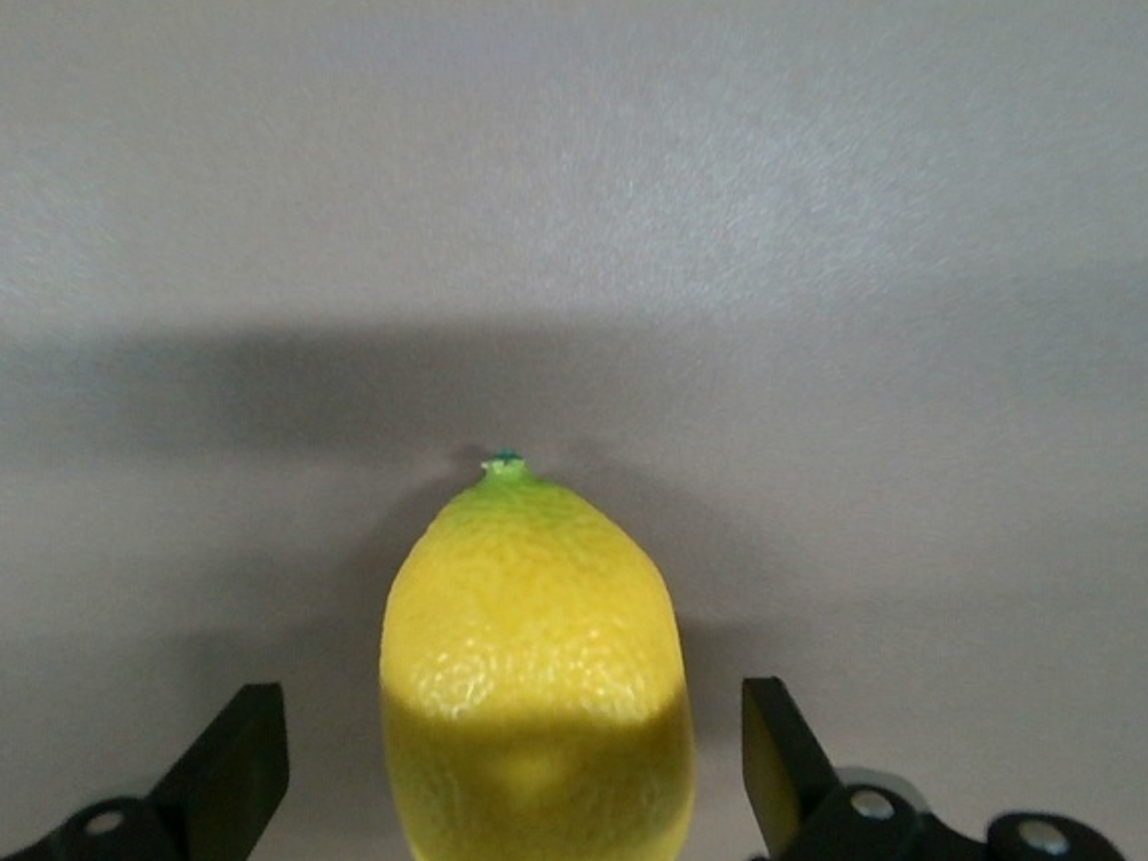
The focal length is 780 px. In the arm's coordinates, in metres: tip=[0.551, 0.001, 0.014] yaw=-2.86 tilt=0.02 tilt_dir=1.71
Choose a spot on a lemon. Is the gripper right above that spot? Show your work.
Lemon: at (536, 715)
Where the gripper would land: (515, 691)
Error right in the picture ≈ 0.006 m
Error up in the picture ≈ 0.015 m (measured parallel to the ground, though from here the point appears below the landing spot)
Picture right, in the arm's axes = (cos(yaw), sin(yaw)) = (cos(-2.86), sin(-2.86)) = (-0.961, -0.278)
Picture up, in the arm's axes = (-sin(yaw), cos(yaw)) = (0.278, -0.961)
Move = error right * picture right + error up * picture up = 0.006 * (-0.961, -0.278) + 0.015 * (0.278, -0.961) = (-0.002, -0.016) m
Target = tip + move = (0.551, 0.001) + (-0.002, -0.016) = (0.549, -0.015) m
Distance to move = sqrt((-0.002)^2 + (-0.016)^2) = 0.016 m
Lined up (within 0.02 m)? 0.016 < 0.02, so yes
